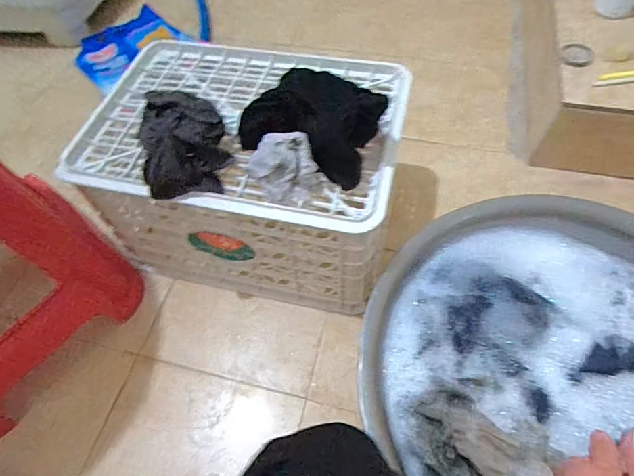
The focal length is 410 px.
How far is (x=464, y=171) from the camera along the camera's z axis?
0.887 metres

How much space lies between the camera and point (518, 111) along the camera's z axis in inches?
39.13

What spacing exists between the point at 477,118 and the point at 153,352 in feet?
2.871

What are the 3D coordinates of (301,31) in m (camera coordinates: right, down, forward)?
(-0.046, -0.605, 1.197)

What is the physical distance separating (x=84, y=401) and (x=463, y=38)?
1.257 m

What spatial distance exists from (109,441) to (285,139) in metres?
0.549

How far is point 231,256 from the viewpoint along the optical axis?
2.170ft

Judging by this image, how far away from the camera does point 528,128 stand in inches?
37.79

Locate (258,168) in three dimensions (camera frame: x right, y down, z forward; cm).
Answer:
(-7.7, -9.1, 53.1)

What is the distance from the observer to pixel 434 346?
54.3 centimetres

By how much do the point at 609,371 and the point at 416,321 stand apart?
260 millimetres

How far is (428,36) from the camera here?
46.38 inches

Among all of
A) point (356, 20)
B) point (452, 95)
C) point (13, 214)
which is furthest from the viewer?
point (356, 20)

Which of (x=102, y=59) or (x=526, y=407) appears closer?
(x=526, y=407)

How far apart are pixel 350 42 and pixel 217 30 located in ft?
1.274

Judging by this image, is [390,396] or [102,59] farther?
[102,59]

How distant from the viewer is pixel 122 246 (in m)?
0.764

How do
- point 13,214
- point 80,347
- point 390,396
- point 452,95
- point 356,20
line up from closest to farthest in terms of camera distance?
point 390,396, point 13,214, point 80,347, point 452,95, point 356,20

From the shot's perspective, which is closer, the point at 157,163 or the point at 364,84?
the point at 157,163

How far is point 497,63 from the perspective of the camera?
1101mm

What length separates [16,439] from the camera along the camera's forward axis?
680 mm

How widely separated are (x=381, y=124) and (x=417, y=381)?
361 mm

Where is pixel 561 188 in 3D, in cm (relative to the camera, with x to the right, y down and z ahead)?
(51.6, -10.4, 86.3)
